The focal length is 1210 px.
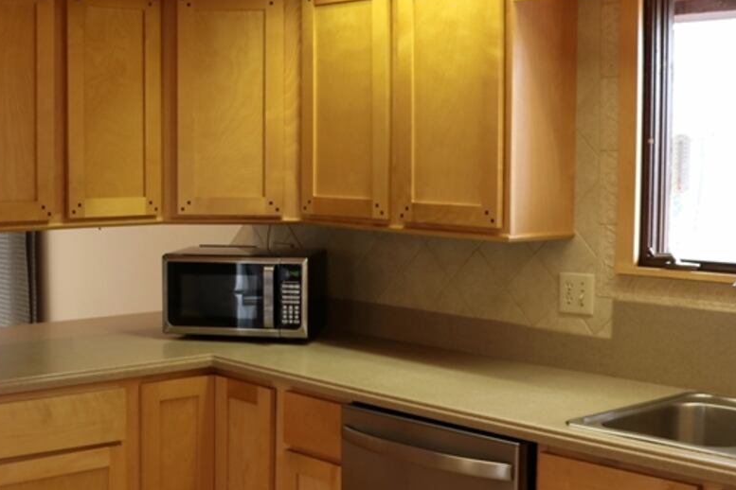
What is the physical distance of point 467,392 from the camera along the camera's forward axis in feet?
9.95

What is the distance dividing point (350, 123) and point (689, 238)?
101 centimetres

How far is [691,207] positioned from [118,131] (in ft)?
5.53

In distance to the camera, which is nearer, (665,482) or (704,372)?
(665,482)

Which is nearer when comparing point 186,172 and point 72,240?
point 186,172

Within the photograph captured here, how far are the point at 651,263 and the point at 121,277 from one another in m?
2.25

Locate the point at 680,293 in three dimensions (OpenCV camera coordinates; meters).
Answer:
(0.77, 0.12, 3.14)

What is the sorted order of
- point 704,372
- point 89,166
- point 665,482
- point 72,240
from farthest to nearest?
point 72,240
point 89,166
point 704,372
point 665,482

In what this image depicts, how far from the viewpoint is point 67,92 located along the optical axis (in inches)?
140

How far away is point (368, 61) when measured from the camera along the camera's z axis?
351 cm

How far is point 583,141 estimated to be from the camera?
332cm

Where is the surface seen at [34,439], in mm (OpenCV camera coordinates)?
(-886, 520, 3127)

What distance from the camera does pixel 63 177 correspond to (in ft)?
11.8

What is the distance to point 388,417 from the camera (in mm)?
2981

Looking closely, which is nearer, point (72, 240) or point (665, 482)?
point (665, 482)

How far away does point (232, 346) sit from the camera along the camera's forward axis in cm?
364

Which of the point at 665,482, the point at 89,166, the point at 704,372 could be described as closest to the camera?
the point at 665,482

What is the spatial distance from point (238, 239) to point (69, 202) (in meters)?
0.83

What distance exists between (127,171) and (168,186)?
15cm

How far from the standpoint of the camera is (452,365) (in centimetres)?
339

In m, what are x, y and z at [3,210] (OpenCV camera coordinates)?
(-1.07, -0.10, 3.46)

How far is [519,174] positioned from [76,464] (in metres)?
1.42

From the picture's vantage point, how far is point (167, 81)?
12.4 ft
